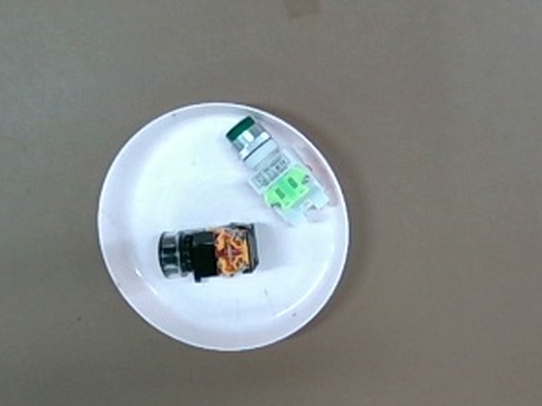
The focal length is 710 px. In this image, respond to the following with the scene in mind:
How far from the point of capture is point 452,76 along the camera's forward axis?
19.88 inches

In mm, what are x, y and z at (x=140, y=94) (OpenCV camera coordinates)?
(-94, -80, 552)

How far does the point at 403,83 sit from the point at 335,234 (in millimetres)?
122

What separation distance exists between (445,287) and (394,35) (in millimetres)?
191

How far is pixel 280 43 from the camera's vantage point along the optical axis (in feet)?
1.73

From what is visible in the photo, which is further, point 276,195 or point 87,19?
point 87,19

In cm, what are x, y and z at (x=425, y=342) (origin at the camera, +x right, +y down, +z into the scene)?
(11.9, 10.8, 53.7)

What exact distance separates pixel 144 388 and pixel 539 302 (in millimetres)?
319

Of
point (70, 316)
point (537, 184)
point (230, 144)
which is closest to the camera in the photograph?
point (537, 184)

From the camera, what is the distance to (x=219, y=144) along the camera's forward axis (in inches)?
21.42

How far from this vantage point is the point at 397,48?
0.51 meters

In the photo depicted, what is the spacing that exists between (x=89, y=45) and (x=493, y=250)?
0.34 metres

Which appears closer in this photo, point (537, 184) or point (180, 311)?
point (537, 184)

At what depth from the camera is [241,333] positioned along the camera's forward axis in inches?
21.93

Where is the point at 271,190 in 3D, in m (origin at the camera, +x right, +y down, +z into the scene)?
(0.001, -0.009, 0.513)

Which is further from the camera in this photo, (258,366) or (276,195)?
(258,366)

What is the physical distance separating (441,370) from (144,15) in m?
0.35

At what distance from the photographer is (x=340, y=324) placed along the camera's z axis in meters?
0.55

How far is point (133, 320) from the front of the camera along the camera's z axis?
0.58m

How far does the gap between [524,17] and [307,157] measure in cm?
18.5

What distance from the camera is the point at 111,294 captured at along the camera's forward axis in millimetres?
581

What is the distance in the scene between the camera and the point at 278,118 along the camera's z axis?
534mm

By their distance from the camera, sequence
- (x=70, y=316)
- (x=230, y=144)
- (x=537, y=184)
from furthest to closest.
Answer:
(x=70, y=316)
(x=230, y=144)
(x=537, y=184)
